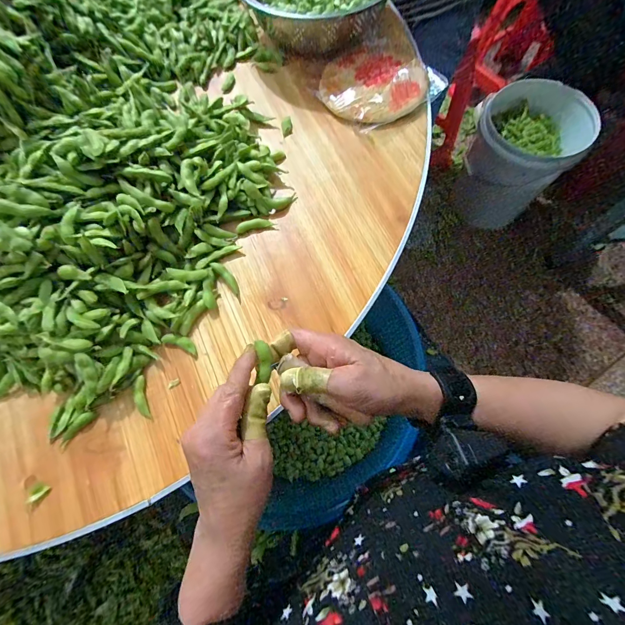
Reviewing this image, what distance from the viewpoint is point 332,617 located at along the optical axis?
219mm

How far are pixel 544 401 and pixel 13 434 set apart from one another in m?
0.529

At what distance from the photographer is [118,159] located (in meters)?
0.347

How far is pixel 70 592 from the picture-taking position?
2.325 ft

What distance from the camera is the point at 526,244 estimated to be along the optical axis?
111.3 centimetres

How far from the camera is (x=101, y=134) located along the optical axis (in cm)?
35.2

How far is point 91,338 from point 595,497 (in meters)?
0.427

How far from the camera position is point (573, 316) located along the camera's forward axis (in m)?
1.120

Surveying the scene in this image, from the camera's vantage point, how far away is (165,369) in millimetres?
348

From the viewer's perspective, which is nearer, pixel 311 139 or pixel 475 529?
pixel 475 529

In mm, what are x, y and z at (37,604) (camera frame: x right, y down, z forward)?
(-577, 613, 673)

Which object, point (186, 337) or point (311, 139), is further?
point (311, 139)

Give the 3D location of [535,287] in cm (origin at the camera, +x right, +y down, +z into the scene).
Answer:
(78.3, -8.9, 112.6)

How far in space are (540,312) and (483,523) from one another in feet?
3.695

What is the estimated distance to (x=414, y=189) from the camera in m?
0.410

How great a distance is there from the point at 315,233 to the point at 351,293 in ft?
0.296

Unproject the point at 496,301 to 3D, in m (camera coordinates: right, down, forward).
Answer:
(0.637, -0.038, 1.114)

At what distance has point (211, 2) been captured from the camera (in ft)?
1.703

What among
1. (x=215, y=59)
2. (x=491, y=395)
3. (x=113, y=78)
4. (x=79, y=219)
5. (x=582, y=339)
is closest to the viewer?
(x=491, y=395)

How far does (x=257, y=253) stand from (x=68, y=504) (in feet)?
1.042

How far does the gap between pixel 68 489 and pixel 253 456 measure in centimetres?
21.5

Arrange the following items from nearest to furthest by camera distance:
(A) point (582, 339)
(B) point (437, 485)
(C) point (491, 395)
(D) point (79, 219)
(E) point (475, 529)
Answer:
(E) point (475, 529)
(B) point (437, 485)
(C) point (491, 395)
(D) point (79, 219)
(A) point (582, 339)

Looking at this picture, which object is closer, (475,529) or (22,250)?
(475,529)
